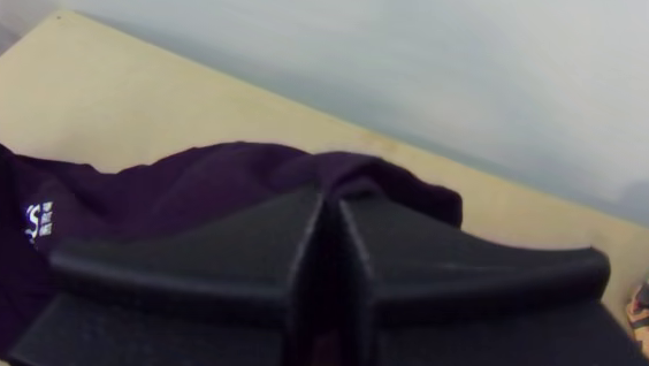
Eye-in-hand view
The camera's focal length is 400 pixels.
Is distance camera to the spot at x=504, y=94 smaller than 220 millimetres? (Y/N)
N.
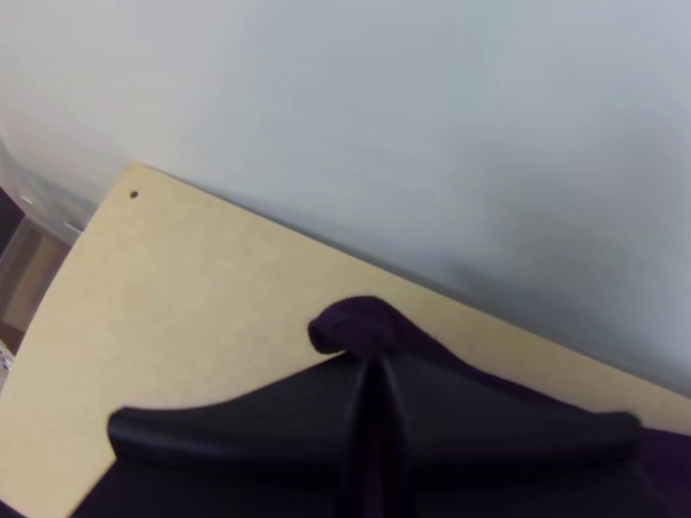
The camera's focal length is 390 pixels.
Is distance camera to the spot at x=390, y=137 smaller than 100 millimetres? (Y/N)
N.
